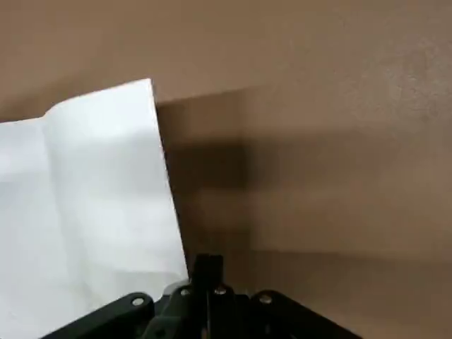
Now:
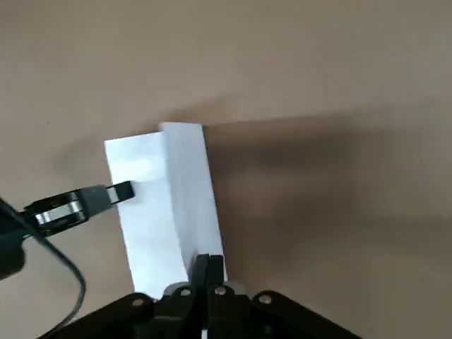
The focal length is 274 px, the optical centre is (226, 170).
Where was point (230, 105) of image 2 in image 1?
[74, 91]
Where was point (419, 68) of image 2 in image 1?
[271, 51]
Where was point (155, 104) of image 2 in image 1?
out of view
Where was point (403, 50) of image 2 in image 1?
[254, 29]
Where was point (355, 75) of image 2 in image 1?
[206, 57]
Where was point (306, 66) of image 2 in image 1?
[154, 45]
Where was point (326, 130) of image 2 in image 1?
[178, 125]
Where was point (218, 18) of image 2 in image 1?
out of view
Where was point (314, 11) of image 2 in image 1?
out of view
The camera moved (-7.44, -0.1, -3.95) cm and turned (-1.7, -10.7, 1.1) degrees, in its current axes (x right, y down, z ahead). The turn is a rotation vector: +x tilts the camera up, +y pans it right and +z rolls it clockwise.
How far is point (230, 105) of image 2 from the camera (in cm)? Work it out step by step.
Same point in image 1: (74, 91)
Lens distortion: small
Without the rotation = (74, 91) rotated by (1.7, 10.7, -1.1) degrees = (133, 91)
Parallax in x = 133 - 230 = -97 px
Pixels from centre = 133 - 226 = -93 px
Depth = (focal length * move right - pixels from centre * move ahead) / parallax = (274 * (-7.44) - (-93) * (-3.95)) / (-97) = (-2038.56 - 367.35) / (-97) = -2405.91 / (-97) = 24.8 cm
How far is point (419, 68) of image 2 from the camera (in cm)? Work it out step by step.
Same point in image 1: (271, 51)
Lens distortion: small
Without the rotation = (271, 51) rotated by (1.7, 10.7, -1.1) degrees = (324, 34)
Parallax in x = 324 - 419 = -95 px
Pixels from centre = 324 - 226 = 98 px
Depth = (focal length * move right - pixels from centre * move ahead) / parallax = (274 * (-7.44) - 98 * (-3.95)) / (-95) = (-2038.56 - (-387.1)) / (-95) = -1651.46 / (-95) = 17.4 cm
